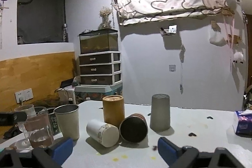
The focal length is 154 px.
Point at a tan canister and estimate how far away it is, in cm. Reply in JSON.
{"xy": [113, 111], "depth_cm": 47.6}
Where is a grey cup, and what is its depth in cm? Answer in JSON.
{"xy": [161, 111], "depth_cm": 49.3}
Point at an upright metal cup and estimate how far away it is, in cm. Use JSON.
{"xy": [68, 121], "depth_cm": 45.2}
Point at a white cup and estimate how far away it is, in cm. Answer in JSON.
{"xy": [102, 133], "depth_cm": 41.2}
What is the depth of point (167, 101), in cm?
48.7
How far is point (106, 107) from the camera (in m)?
0.481
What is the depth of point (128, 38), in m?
1.310
